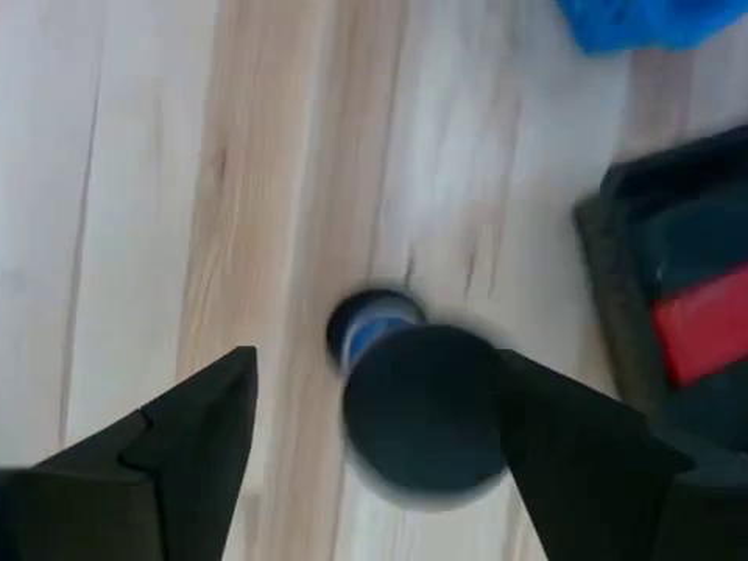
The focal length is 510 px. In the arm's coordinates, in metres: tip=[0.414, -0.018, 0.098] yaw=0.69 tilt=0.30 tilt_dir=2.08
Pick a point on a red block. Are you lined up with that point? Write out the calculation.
Red block: at (736, 317)
Where the gripper would land: (368, 359)
Offset right in the picture: about 0.164 m
Offset up in the picture: about -0.001 m
Picture right, in the arm's axes = (cos(yaw), sin(yaw)) = (cos(0.69), sin(0.69)) = (0.771, 0.637)
Picture up, in the arm's axes = (-sin(yaw), cos(yaw)) = (-0.637, 0.771)
Move = offset right * picture right + offset up * picture up = 0.164 * (0.771, 0.637) + (-0.001) * (-0.637, 0.771) = (0.127, 0.104) m
New position = tip + move = (0.414, -0.018) + (0.127, 0.104) = (0.541, 0.086) m
Distance to move = sqrt(0.127^2 + 0.104^2) = 0.164 m
Lined up (within 0.02 m)? 0.164 >= 0.02, so no
